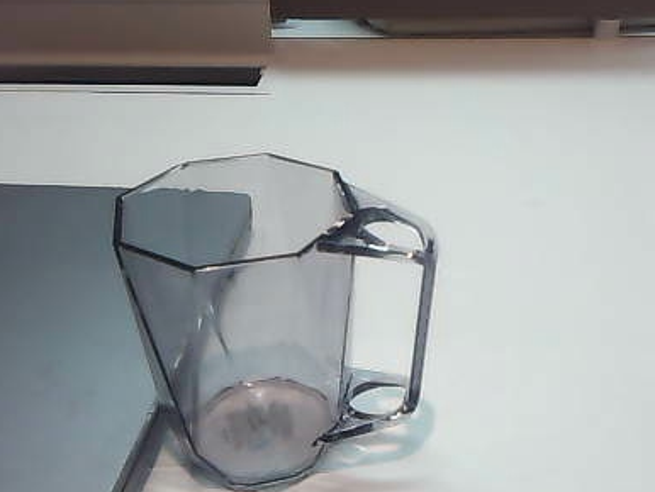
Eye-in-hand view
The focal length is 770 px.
**Question:** Give me the depth of the spot at 285,464.
a) 161 millimeters
b) 284 millimeters
**Answer:** b

**Question:** So which is further, the handle at 391,318 or the spot at 240,299?
a) the spot at 240,299
b) the handle at 391,318
**Answer:** b

**Question:** What's the distance to the spot at 56,289 from the camera position?
a) 207 millimeters
b) 371 millimeters
c) 664 millimeters
**Answer:** b

**Question:** Looking at this photo, is the spot at 384,462 farther from the camera than the spot at 384,119?
a) No
b) Yes
**Answer:** a

**Question:** In this image, is the spot at 223,363 over 400 millimeters away from the camera?
a) Yes
b) No
**Answer:** b

**Question:** Depth to the spot at 486,19, please.
a) 470 millimeters
b) 737 millimeters
**Answer:** b

